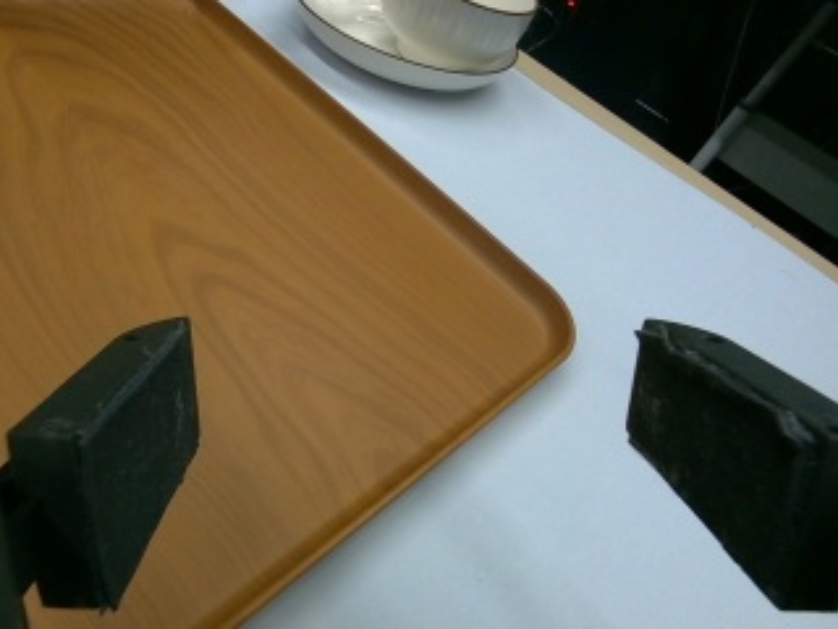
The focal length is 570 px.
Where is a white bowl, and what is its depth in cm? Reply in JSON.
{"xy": [456, 32], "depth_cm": 37.9}
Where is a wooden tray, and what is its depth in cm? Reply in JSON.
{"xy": [90, 174], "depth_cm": 26.3}
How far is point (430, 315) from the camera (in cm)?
26.3
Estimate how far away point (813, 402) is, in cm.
7.0
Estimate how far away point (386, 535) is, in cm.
19.2
